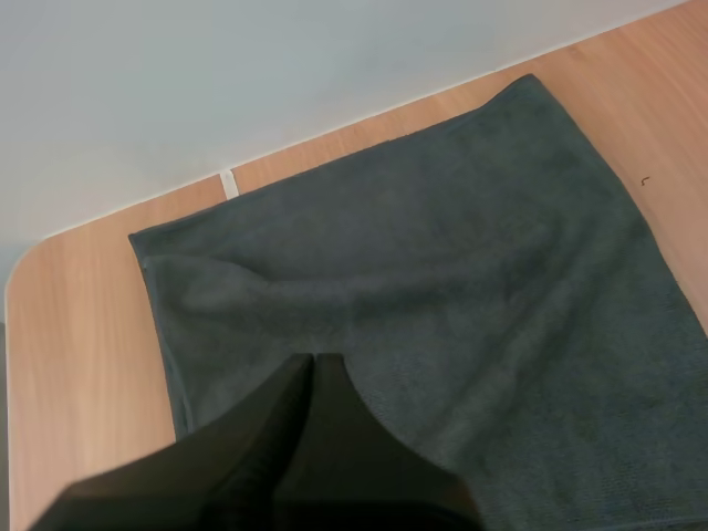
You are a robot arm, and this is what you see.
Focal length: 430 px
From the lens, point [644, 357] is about 28.7 cm away.
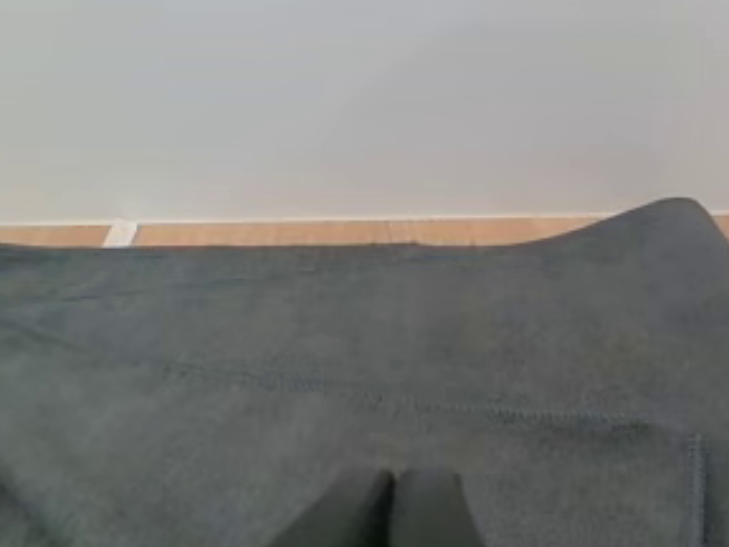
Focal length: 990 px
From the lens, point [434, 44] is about 45.2 cm away.
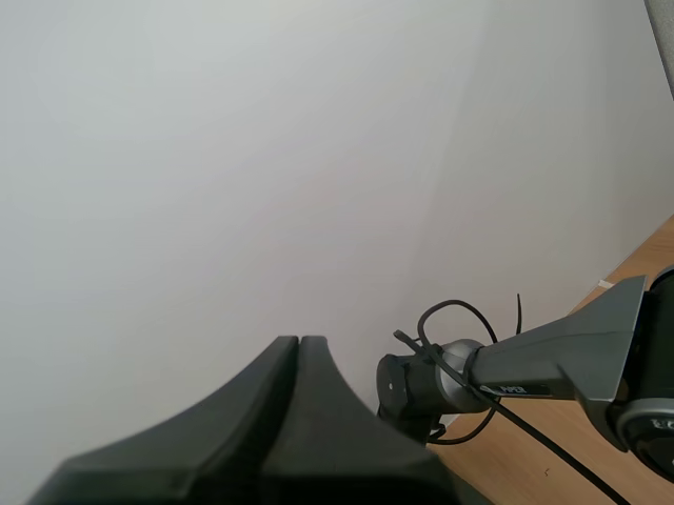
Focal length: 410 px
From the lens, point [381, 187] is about 49.0 cm away.
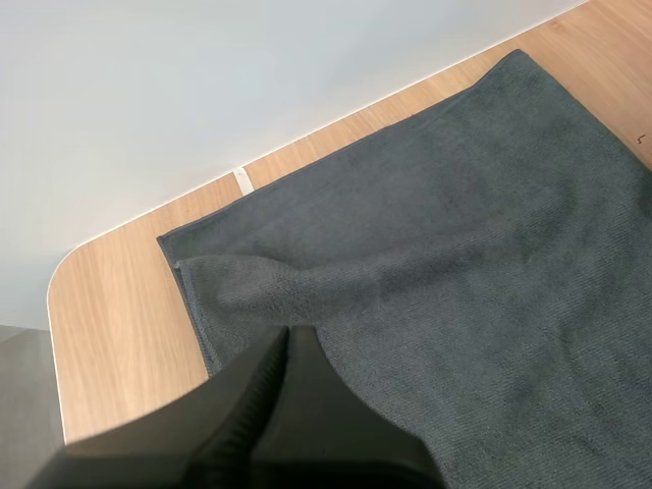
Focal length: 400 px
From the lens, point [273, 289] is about 30.4 cm away.
